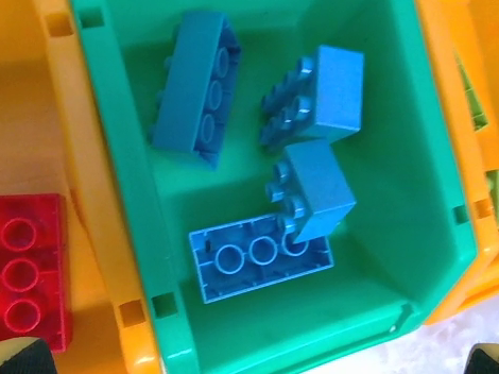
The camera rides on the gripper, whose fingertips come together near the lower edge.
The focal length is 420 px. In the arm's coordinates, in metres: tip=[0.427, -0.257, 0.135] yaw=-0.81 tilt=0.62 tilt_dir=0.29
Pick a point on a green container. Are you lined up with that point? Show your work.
Green container: pixel (403, 245)
Spot straight below the gripper: (186, 301)
Offset right in the image ~ 0.089 m
Offset up in the image ~ 0.026 m
Image right, in the arm's axes = (cos(yaw), sin(yaw)) = (cos(-0.81), sin(-0.81)) = (0.689, -0.724)
Image up, in the arm's axes = (-sin(yaw), cos(yaw)) = (0.724, 0.689)
Move = offset right * image right + offset up * image up = 0.089 * (0.689, -0.724) + 0.026 * (0.724, 0.689) = (0.080, -0.047) m
Goal = tip + move = (0.427, -0.257) + (0.080, -0.047) = (0.507, -0.304) m
Length of the move = sqrt(0.080**2 + (-0.047)**2) = 0.093 m
Lined up (within 0.02 m)? 0.093 >= 0.02, so no
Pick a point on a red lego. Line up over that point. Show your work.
Red lego: pixel (19, 230)
Spot straight below the gripper: (186, 301)
Offset right in the image ~ -0.070 m
Offset up in the image ~ 0.032 m
Image right, in the arm's axes = (cos(yaw), sin(yaw)) = (cos(-0.81), sin(-0.81)) = (0.689, -0.724)
Image up, in the arm's axes = (-sin(yaw), cos(yaw)) = (0.724, 0.689)
Move = offset right * image right + offset up * image up = -0.070 * (0.689, -0.724) + 0.032 * (0.724, 0.689) = (-0.025, 0.073) m
Goal = tip + move = (0.427, -0.257) + (-0.025, 0.073) = (0.402, -0.184) m
Length of the move = sqrt((-0.025)**2 + 0.073**2) = 0.077 m
Lined up to begin with (within 0.02 m)? 0.077 >= 0.02, so no
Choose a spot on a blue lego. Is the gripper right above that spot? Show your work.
Blue lego: pixel (195, 99)
Spot straight below the gripper: (186, 301)
Offset right in the image ~ -0.002 m
Offset up in the image ~ 0.086 m
Image right, in the arm's axes = (cos(yaw), sin(yaw)) = (cos(-0.81), sin(-0.81)) = (0.689, -0.724)
Image up, in the arm's axes = (-sin(yaw), cos(yaw)) = (0.724, 0.689)
Move = offset right * image right + offset up * image up = -0.002 * (0.689, -0.724) + 0.086 * (0.724, 0.689) = (0.061, 0.061) m
Goal = tip + move = (0.427, -0.257) + (0.061, 0.061) = (0.488, -0.196) m
Length of the move = sqrt(0.061**2 + 0.061**2) = 0.086 m
Lined up (within 0.02 m)? 0.086 >= 0.02, so no
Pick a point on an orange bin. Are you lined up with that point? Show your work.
Orange bin: pixel (10, 121)
Spot straight below the gripper: (186, 301)
Offset right in the image ~ -0.081 m
Offset up in the image ~ 0.081 m
Image right, in the arm's axes = (cos(yaw), sin(yaw)) = (cos(-0.81), sin(-0.81)) = (0.689, -0.724)
Image up, in the arm's axes = (-sin(yaw), cos(yaw)) = (0.724, 0.689)
Move = offset right * image right + offset up * image up = -0.081 * (0.689, -0.724) + 0.081 * (0.724, 0.689) = (0.003, 0.114) m
Goal = tip + move = (0.427, -0.257) + (0.003, 0.114) = (0.430, -0.143) m
Length of the move = sqrt(0.003**2 + 0.114**2) = 0.114 m
Lined up (within 0.02 m)? 0.114 >= 0.02, so no
